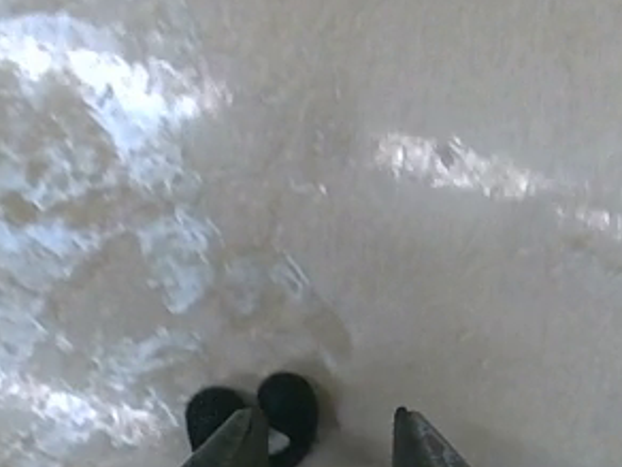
Judging by eye, point (88, 35) is 18.1 centimeters from the camera.
The distance of point (401, 65) from point (269, 5) is about 2.9 centimeters.
In the real scene, point (148, 274) and point (88, 35) are separated by 5.1 centimeters, point to point.
Along the camera's viewing axis, point (260, 406) is 17.0 centimeters out.
A string stretched from point (260, 406) to point (13, 135) would measure 7.8 centimeters.
Point (148, 274) lies at roughly 17.7 centimeters from the camera.
The camera is separated from point (401, 65) by 17.2 centimeters.
Relative to the camera, point (267, 116) sits at a depth of 17.5 centimeters.
